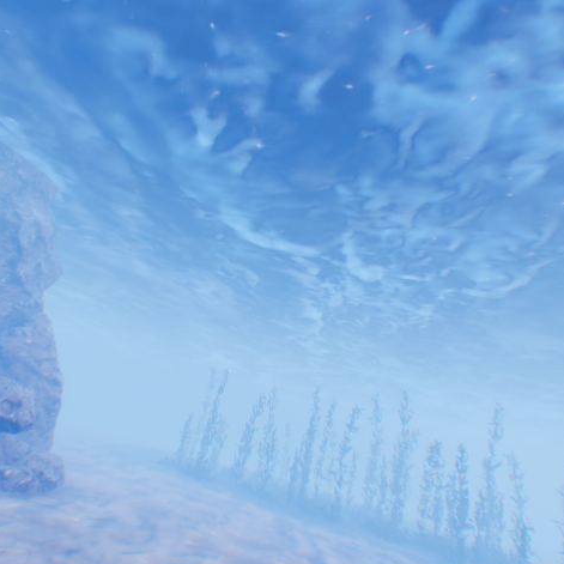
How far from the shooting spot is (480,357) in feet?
95.4

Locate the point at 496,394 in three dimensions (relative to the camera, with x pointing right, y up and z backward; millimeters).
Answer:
(19988, -10774, -37580)

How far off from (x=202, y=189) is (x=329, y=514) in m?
19.4

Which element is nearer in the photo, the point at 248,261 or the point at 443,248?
the point at 443,248

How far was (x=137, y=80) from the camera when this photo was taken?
1227 cm

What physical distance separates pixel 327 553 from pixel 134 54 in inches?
700

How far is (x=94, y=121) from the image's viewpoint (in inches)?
563

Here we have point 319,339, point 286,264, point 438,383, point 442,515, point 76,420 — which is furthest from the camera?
point 442,515

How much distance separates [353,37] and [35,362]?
15.5 meters

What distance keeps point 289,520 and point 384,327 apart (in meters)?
14.5

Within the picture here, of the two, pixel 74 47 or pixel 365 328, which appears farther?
pixel 365 328

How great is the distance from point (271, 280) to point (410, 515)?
32047 mm

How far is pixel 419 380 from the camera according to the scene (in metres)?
39.1

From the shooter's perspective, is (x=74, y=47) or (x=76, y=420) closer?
(x=74, y=47)

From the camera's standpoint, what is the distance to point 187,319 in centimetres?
3743

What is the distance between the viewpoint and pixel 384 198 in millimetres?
15145

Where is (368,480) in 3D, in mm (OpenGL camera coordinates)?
(6754, -15927, -30321)

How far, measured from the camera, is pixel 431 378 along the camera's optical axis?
123ft

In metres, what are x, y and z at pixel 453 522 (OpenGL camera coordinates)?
(8.41, -12.00, -19.13)

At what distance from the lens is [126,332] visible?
51.1 meters

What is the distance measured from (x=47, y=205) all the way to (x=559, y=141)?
19955 mm

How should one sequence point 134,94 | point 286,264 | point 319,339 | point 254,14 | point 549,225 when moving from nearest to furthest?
point 254,14 < point 134,94 < point 549,225 < point 286,264 < point 319,339

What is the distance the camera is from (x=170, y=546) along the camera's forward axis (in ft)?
31.1
